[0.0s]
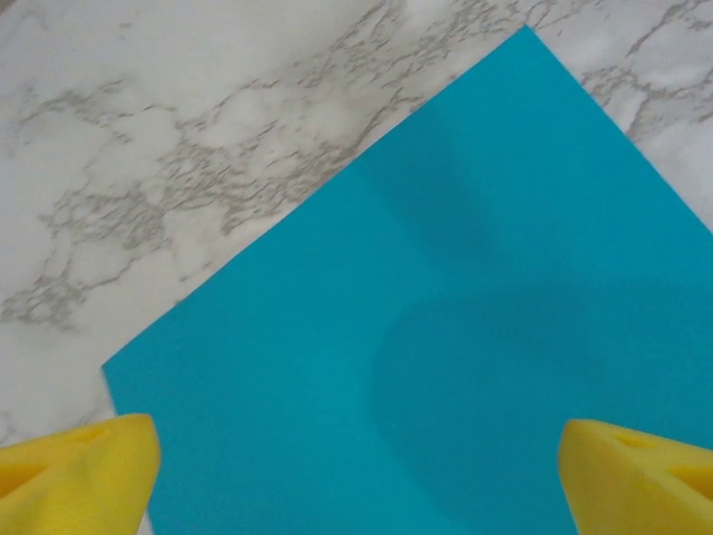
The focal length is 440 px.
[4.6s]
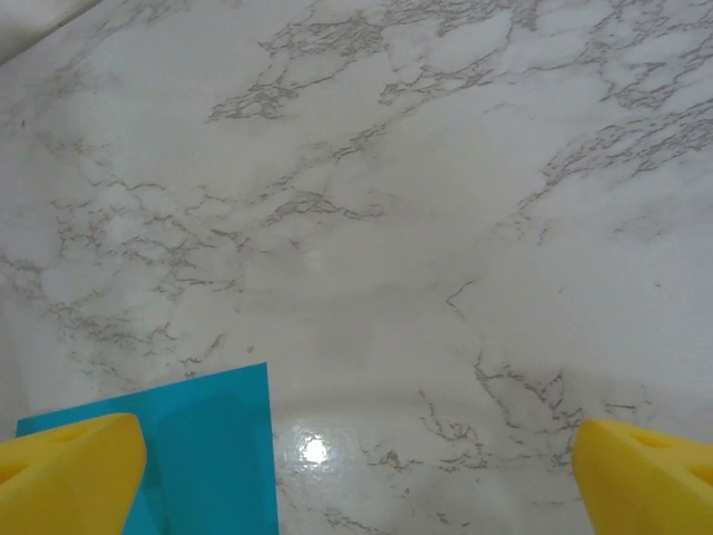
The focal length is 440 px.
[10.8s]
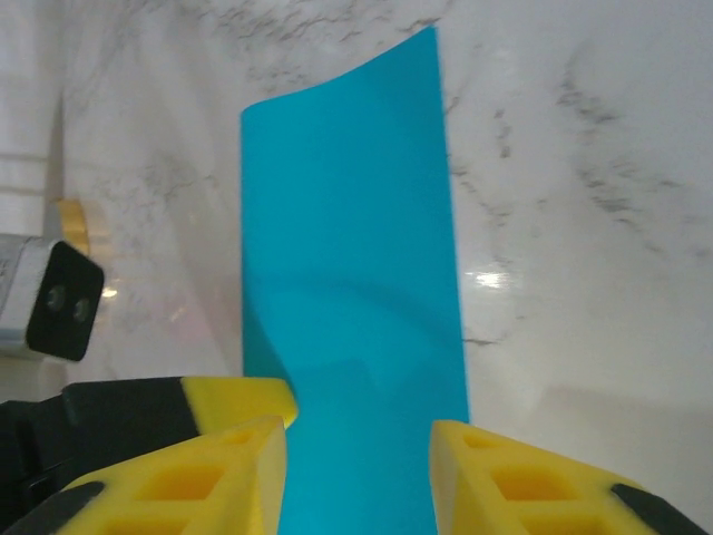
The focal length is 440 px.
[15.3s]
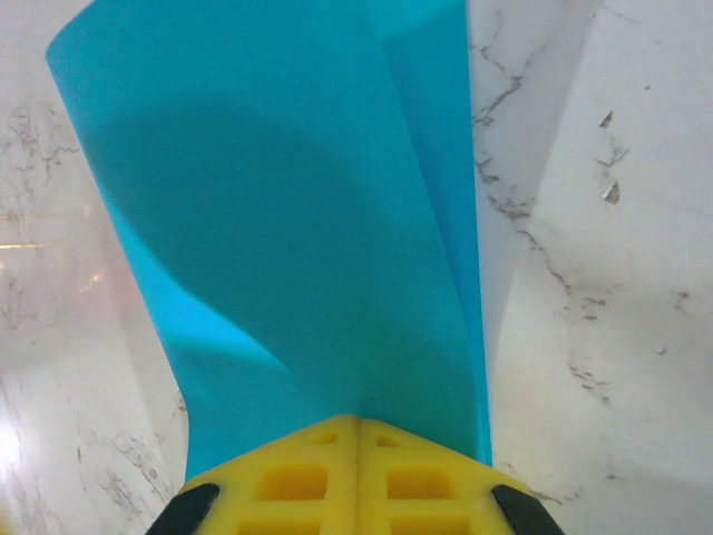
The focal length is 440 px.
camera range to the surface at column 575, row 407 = 0.067 m
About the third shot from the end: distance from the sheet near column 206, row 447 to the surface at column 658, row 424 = 0.184 m
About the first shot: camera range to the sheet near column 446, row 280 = 0.121 m
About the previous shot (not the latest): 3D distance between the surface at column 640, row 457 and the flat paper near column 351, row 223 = 0.102 m
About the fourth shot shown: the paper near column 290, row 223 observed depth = 0.099 m
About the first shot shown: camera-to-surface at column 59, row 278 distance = 0.197 m
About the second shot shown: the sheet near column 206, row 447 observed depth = 0.208 m
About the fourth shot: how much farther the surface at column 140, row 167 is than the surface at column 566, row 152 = 0.075 m
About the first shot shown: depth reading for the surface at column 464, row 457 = 0.114 m
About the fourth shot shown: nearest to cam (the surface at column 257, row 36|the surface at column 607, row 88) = the surface at column 607, row 88
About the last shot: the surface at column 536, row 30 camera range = 0.065 m
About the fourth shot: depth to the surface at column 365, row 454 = 0.073 m
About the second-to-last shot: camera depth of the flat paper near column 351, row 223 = 0.152 m
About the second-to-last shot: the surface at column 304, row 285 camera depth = 0.171 m
